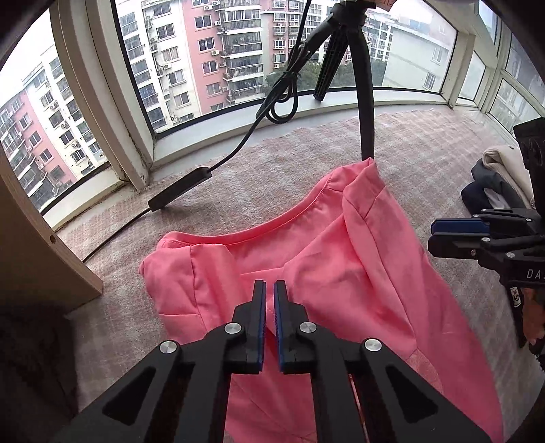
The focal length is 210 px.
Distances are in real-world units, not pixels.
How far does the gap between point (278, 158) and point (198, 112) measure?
0.456 ft

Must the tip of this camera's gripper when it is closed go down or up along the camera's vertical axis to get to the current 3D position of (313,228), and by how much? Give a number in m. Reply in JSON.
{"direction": "up", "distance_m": 0.036}

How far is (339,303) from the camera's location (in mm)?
124

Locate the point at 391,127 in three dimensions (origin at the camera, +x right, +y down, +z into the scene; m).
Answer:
(0.205, -0.175, 0.280)

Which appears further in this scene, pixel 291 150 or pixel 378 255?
pixel 291 150

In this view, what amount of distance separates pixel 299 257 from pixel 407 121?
0.371 metres

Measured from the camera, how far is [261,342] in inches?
2.81

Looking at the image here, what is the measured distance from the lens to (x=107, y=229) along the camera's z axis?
0.612 ft

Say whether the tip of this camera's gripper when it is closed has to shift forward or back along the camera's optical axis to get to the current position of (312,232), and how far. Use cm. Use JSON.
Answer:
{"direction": "forward", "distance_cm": 3.6}

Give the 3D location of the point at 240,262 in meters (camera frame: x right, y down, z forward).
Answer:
(-0.022, 0.024, 0.156)

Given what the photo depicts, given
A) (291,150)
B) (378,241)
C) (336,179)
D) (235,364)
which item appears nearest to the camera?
(235,364)

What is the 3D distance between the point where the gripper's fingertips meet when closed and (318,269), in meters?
0.035

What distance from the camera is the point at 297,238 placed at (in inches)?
6.51

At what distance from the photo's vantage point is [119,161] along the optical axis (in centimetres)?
17.6

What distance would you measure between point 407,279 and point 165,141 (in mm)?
308

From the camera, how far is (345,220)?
0.155 metres

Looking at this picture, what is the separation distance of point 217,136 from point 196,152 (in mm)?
33

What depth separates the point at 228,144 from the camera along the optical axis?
244mm

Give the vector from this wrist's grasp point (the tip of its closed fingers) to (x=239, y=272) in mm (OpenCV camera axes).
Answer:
(-22, -4, 20)

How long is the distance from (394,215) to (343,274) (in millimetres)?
77

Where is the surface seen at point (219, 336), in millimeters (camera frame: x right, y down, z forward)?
(-19, 40, 70)

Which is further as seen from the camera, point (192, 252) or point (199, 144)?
point (199, 144)

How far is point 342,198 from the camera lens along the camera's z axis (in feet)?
0.578

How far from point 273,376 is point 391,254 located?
12.2 cm

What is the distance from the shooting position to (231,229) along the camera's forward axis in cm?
18.1

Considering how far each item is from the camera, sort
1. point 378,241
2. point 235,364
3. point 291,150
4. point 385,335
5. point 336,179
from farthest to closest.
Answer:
1. point 291,150
2. point 336,179
3. point 378,241
4. point 385,335
5. point 235,364
